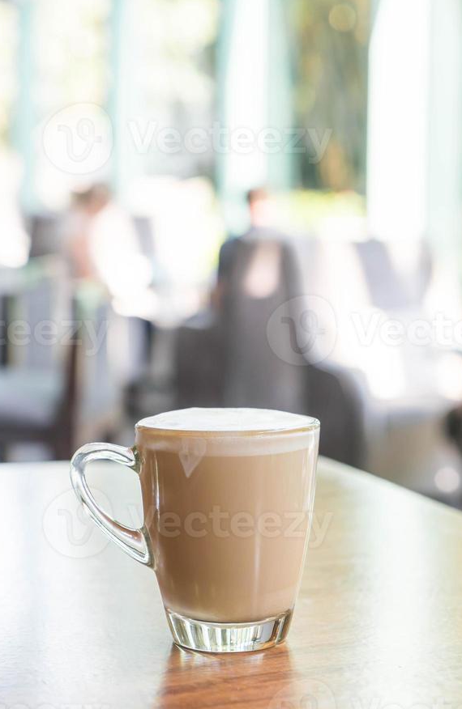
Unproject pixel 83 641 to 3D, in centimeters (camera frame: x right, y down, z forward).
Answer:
(-7, 13, 47)

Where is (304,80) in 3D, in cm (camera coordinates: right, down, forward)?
(44, -163, 590)

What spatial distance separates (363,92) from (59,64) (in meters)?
3.56

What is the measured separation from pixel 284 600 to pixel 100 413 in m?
2.00

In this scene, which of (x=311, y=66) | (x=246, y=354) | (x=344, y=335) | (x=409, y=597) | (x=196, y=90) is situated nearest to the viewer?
(x=409, y=597)

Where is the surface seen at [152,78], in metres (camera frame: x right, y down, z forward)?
(-0.58, -2.05, 7.37)

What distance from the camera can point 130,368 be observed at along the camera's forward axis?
485 cm

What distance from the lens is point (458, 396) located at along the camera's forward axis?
2811 mm

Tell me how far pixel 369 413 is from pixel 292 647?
2.24 metres

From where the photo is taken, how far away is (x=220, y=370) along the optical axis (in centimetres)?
382

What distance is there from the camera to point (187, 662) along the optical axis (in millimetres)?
439

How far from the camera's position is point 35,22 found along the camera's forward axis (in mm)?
7929

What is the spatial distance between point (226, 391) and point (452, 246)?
1.59 meters

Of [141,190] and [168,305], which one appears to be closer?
[168,305]

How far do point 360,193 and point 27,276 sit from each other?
2.71 metres

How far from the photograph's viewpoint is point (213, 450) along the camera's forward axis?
0.44 metres

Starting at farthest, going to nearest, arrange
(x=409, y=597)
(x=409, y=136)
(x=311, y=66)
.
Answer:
1. (x=311, y=66)
2. (x=409, y=136)
3. (x=409, y=597)

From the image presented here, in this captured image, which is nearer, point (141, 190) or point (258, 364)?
point (258, 364)

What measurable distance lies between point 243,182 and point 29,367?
401cm

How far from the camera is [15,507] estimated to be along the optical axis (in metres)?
0.75

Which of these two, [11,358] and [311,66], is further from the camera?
[311,66]

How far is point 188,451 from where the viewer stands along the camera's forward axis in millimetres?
447

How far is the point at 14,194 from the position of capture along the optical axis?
8.00m
